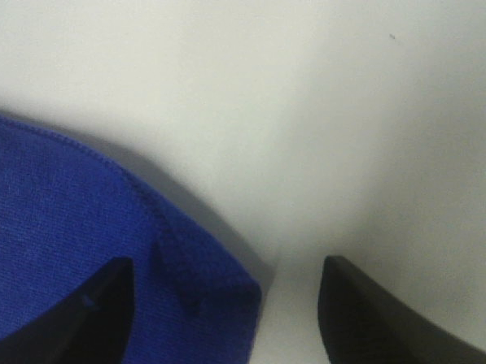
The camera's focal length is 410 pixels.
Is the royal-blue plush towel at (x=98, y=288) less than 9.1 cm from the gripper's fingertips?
Yes.
